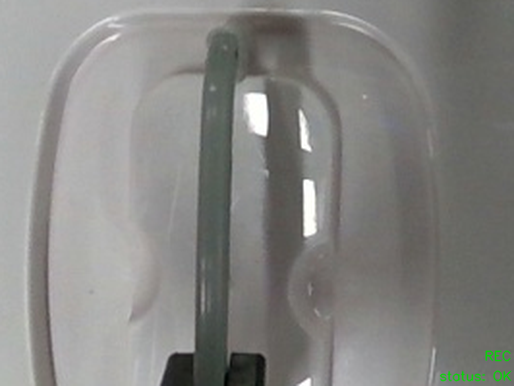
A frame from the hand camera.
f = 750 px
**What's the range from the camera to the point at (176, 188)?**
226 millimetres.

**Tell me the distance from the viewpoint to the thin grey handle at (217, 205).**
195 millimetres.

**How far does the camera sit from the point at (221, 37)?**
207 millimetres.

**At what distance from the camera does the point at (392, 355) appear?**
233 millimetres.

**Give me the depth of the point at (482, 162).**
227 millimetres.

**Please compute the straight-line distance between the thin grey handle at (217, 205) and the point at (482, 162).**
86 millimetres.

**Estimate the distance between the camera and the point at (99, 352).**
248 millimetres.

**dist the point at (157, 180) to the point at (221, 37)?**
49 millimetres.

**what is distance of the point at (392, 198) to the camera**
228 millimetres.

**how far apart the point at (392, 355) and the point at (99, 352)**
94 millimetres.

